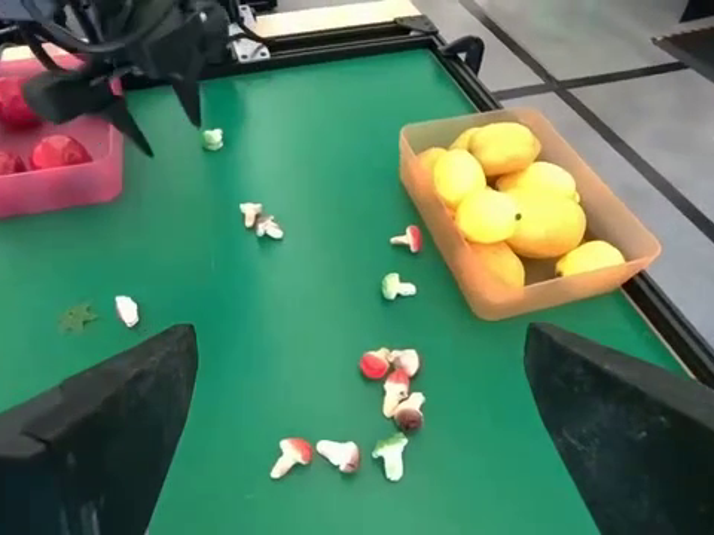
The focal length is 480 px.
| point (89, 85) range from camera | 36.8 cm |
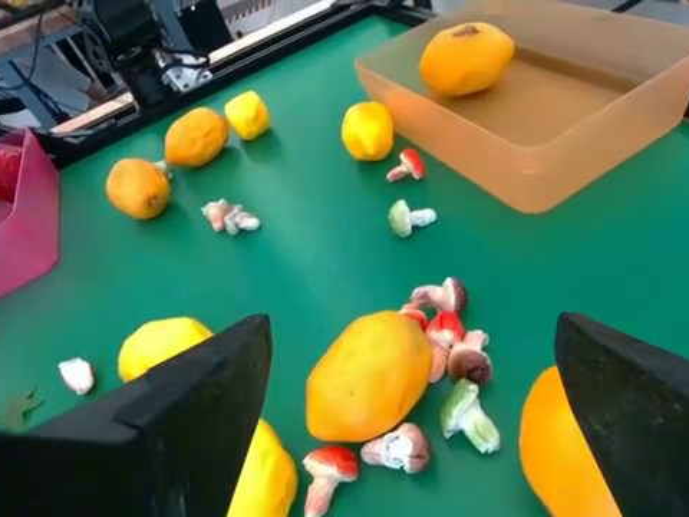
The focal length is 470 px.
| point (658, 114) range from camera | 33.9 cm |
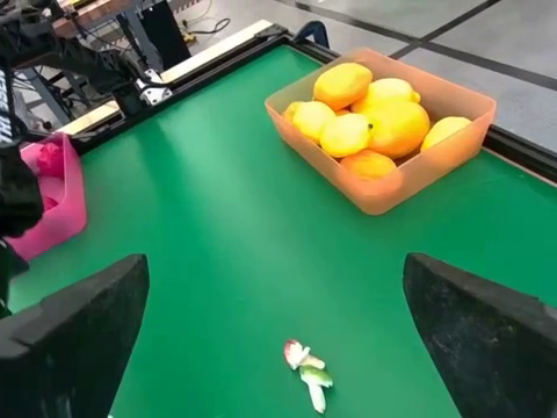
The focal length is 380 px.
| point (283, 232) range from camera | 48.3 cm |
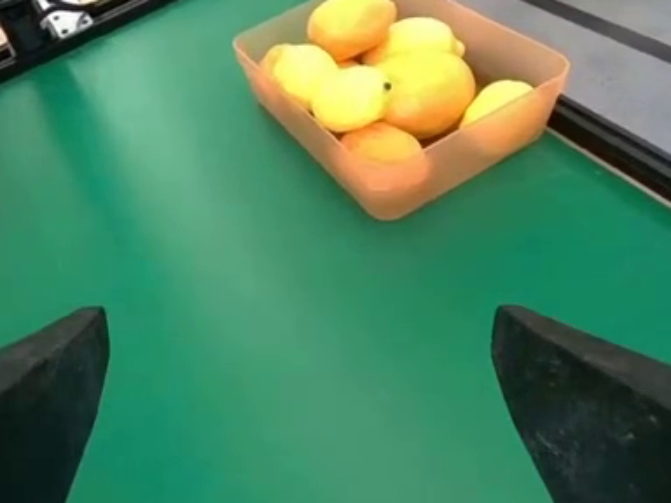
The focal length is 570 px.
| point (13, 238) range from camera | 51.5 cm |
